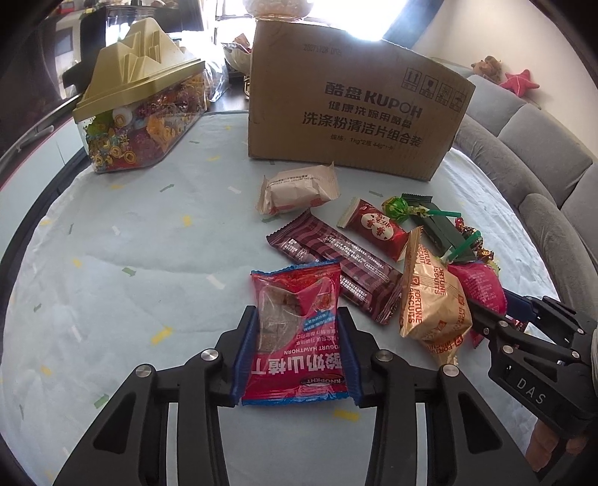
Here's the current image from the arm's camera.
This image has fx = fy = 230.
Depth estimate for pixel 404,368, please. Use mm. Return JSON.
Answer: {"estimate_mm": 68}
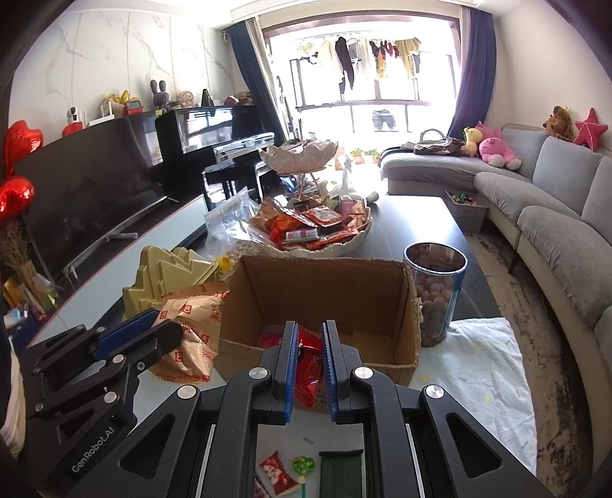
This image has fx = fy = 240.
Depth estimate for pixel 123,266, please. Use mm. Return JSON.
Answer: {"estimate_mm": 966}
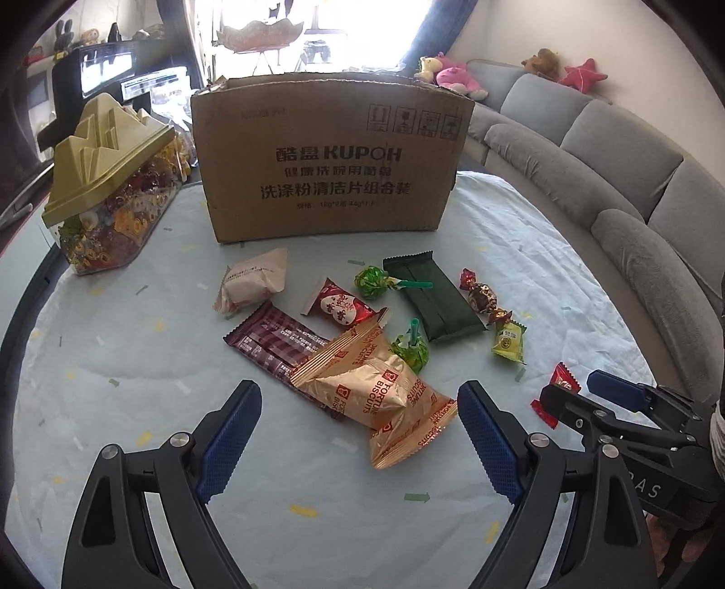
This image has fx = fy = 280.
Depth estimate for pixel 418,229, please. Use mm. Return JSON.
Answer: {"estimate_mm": 280}
